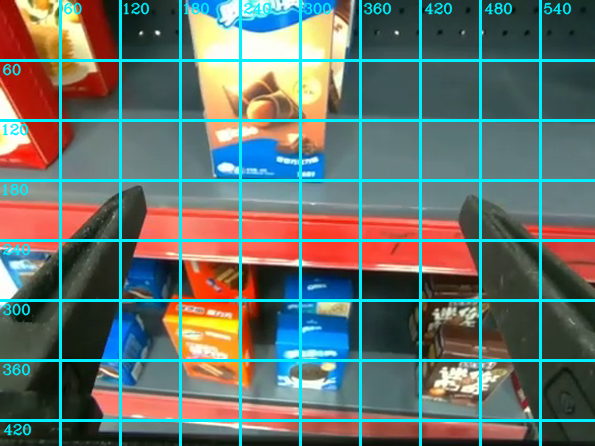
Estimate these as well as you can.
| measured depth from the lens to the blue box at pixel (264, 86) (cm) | 27.3 |
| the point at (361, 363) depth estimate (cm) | 65.9 |
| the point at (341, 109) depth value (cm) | 40.6 |
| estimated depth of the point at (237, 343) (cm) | 53.8 |
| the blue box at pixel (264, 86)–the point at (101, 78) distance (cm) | 24.0 |
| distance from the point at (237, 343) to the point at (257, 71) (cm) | 38.0 |
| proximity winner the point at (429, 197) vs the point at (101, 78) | point at (429, 197) |
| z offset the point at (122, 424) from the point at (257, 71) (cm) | 39.6 |
